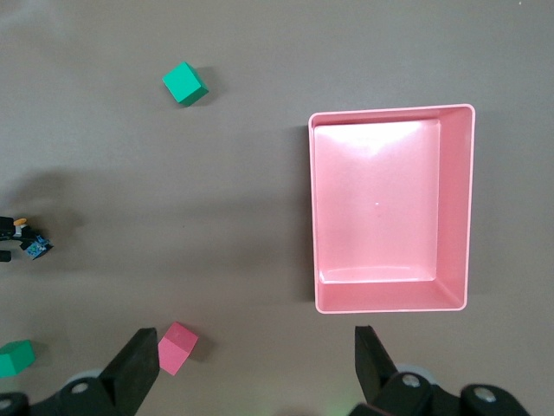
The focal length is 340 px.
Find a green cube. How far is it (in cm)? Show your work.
Pixel: (183, 82)
Opposite edges: (171, 94), (197, 75)
Size in pixels = sqrt((197 - 171)^2 + (94 - 75)^2) = 32 px
True size: about 5.4 cm
Distance = focal length * true size / size in pixels = 340 * 5.4 / 32 = 57.4 cm
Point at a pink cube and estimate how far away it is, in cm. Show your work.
Pixel: (177, 342)
Opposite edges: (162, 339), (187, 357)
Size in pixels = sqrt((187 - 162)^2 + (357 - 339)^2) = 31 px
True size: about 5.9 cm
Distance = focal length * true size / size in pixels = 340 * 5.9 / 31 = 64.7 cm
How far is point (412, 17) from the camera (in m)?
0.555
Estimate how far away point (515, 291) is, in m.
0.628
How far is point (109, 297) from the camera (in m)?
0.692
